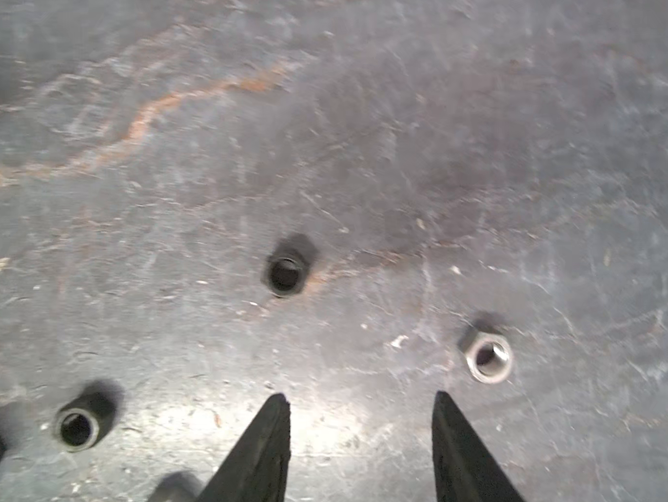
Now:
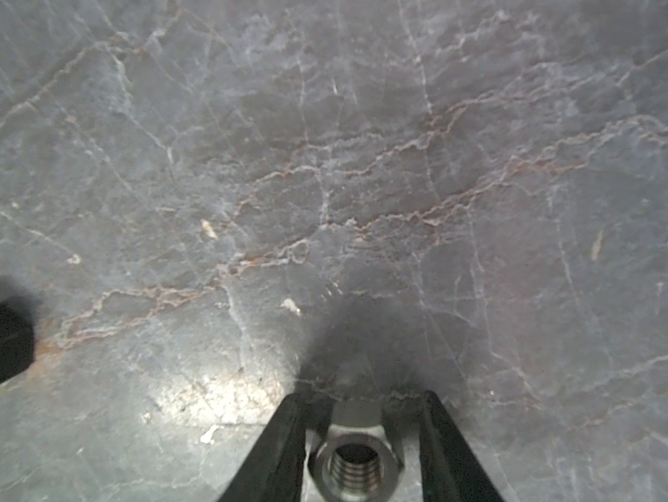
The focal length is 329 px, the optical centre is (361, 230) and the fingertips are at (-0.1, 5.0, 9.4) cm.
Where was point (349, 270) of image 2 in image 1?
[489, 254]
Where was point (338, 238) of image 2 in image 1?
[486, 237]
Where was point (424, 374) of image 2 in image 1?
[519, 316]
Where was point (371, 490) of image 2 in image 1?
[497, 371]
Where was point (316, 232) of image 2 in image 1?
[475, 233]
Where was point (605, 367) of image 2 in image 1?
[608, 322]
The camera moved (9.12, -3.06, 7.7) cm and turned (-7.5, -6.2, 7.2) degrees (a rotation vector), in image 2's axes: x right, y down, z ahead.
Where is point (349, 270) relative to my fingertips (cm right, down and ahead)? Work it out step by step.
Same point in image 1: (489, 254)
Lens distortion: small
Without the rotation = (489, 254) rotated by (7.5, 6.2, -7.2) degrees = (532, 192)
Parallax in x = 532 - 349 = 183 px
Pixels from centre = 532 - 361 = 171 px
Depth = (focal length * move right - pixels from centre * move ahead) / parallax = (329 * 9.12 - 171 * 7.7) / 183 = (3000.48 - 1316.7) / 183 = 1683.78 / 183 = 9.2 cm
Right of the camera = (x - centre x) * depth / focal length = (349 - 361) * 9.2 / 329 = -0.3 cm
Down from the camera = (y - centre y) * depth / focal length = (270 - 230) * 9.2 / 329 = 1.1 cm
From the fingertips = (right, down, depth) - fingertips = (-0.3, 1.1, 9.2) - (-0.1, 5.0, 9.4) = (-0.2, -3.9, -0.2) cm
Between the fingers? no
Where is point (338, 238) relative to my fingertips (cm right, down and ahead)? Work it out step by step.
Same point in image 1: (486, 237)
Lens distortion: small
Without the rotation = (486, 237) rotated by (7.5, 6.2, -7.2) degrees = (527, 174)
Parallax in x = 527 - 338 = 189 px
Pixels from centre = 527 - 361 = 166 px
Depth = (focal length * move right - pixels from centre * move ahead) / parallax = (329 * 9.12 - 166 * 7.7) / 189 = (3000.48 - 1278.2) / 189 = 1722.28 / 189 = 9.1 cm
Right of the camera = (x - centre x) * depth / focal length = (338 - 361) * 9.1 / 329 = -0.6 cm
Down from the camera = (y - centre y) * depth / focal length = (238 - 230) * 9.1 / 329 = 0.2 cm
From the fingertips = (right, down, depth) - fingertips = (-0.6, 0.2, 9.1) - (-0.1, 5.0, 9.4) = (-0.5, -4.8, -0.3) cm
Between the fingers? no
